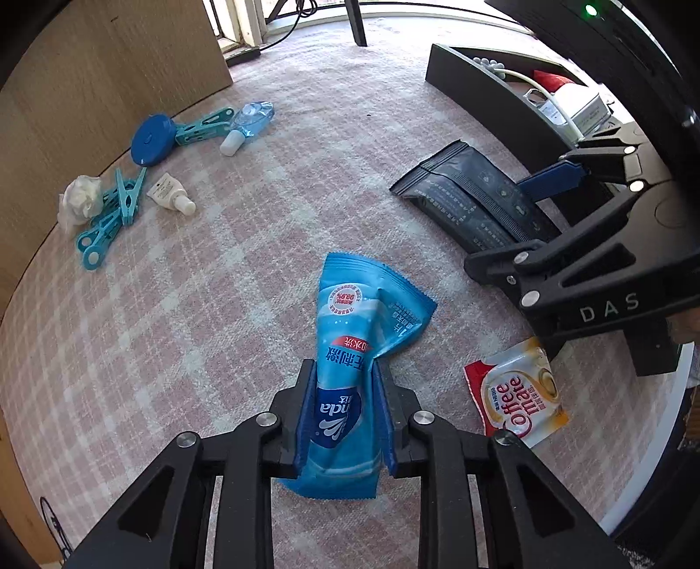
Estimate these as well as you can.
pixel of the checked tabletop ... (263, 245)
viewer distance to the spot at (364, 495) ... 9.6 centimeters
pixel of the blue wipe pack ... (350, 372)
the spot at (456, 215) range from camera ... 14.4 centimeters
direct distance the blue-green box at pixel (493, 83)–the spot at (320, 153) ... no blue-green box visible
